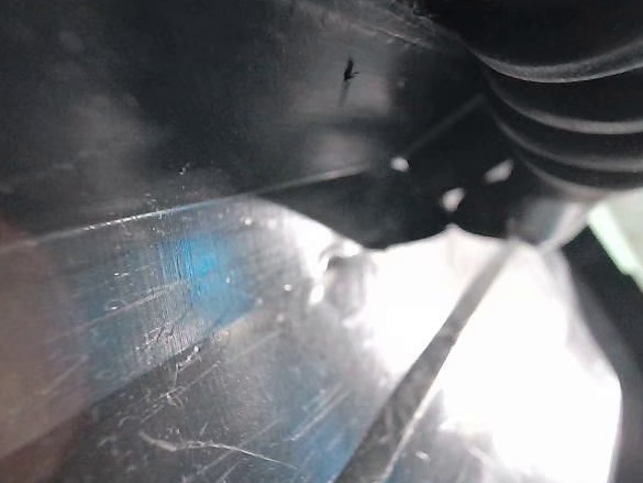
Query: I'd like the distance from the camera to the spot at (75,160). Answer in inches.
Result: 2.5 in, roughly.
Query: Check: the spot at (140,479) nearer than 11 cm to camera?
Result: Yep.
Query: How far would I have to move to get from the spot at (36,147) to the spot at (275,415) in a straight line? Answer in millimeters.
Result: It comes to 67 mm.
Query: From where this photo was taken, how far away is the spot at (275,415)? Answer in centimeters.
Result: It's 7.2 cm away.
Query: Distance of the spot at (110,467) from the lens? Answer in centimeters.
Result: I'd say 6.0 cm.
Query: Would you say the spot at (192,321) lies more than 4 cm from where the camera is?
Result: Yep.
